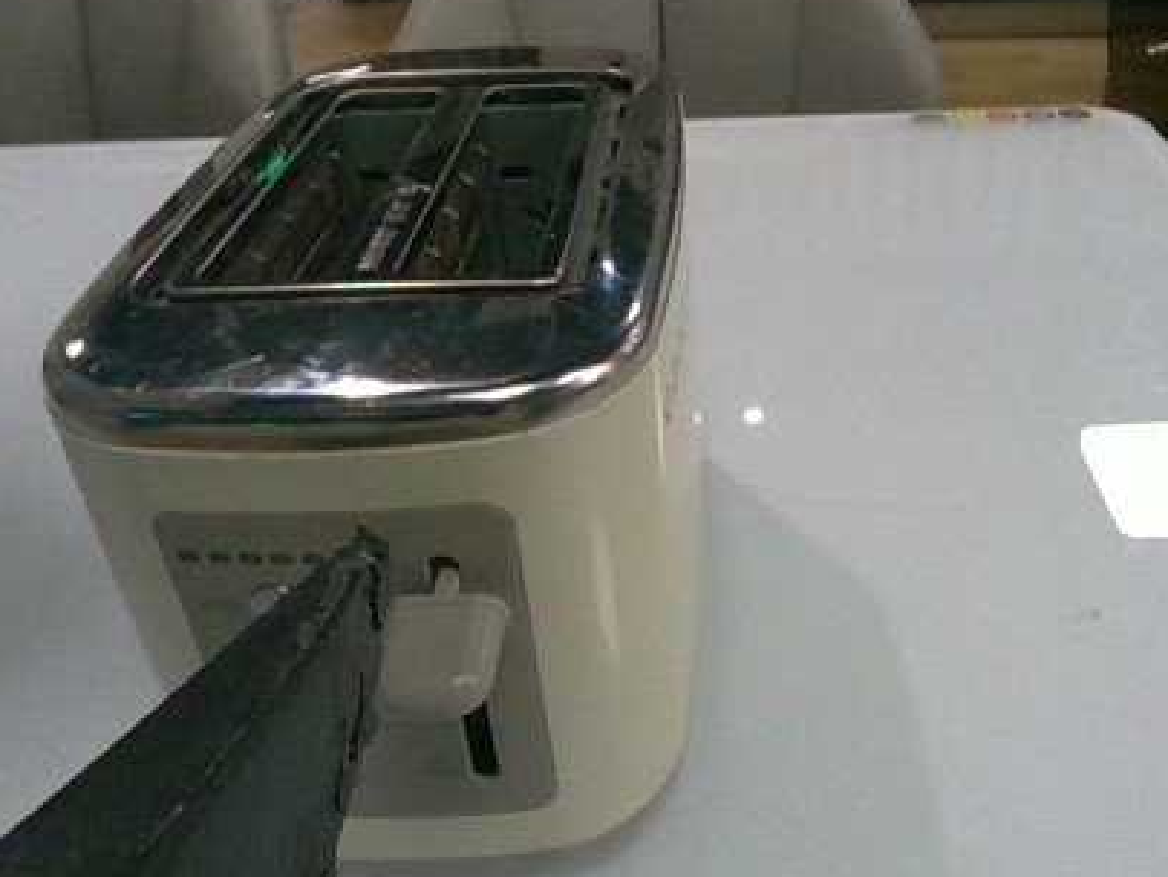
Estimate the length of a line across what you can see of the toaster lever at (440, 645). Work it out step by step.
Real size ~ 3.3 cm
Endpoints: (423, 719), (458, 573)
Size in pixels = sqrt((458 - 423)**2 + (719 - 573)**2) = 150 px
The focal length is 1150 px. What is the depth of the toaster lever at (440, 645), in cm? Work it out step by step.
Depth = focal length * real size / size in pixels = 1150 * 3.3 / 150 = 25.3 cm
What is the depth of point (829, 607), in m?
0.449
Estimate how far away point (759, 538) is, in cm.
48.3
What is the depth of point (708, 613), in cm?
44.7
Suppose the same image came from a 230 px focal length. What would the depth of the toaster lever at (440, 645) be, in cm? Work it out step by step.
Depth = focal length * real size / size in pixels = 230 * 3.3 / 150 = 5.1 cm
